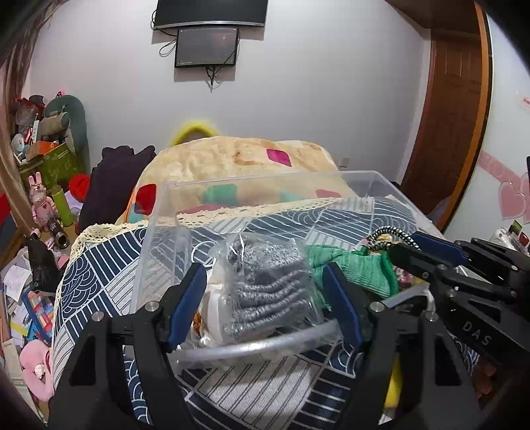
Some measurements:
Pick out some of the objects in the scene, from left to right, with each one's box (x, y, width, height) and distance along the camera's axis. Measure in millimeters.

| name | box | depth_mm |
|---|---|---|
| clear plastic storage box | [131, 171, 310, 201] | 206 |
| green knit glove | [305, 245, 93, 65] | 131 |

